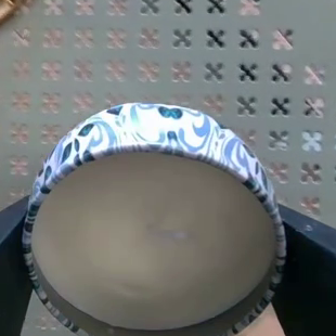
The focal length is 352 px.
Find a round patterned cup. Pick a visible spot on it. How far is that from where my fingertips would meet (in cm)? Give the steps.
Where the fingertips would meet: at (152, 209), depth ≈ 10.9 cm
Round patterned cup: at (156, 222), depth ≈ 8.1 cm
Ahead = object depth - fingertip depth = 8.1 - 10.9 = -2.8 cm
Right of the fingertips ≈ -0.2 cm
Down from the fingertips ≈ -0.2 cm
Straight-line distance = sqrt(ahead^2 + right^2 + down^2) = sqrt((-2.8)^2 + (-0.2)^2 + (-0.2)^2) = 2.8 cm
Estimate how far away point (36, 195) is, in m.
0.08
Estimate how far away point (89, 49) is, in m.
0.12
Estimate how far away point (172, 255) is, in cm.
8.4
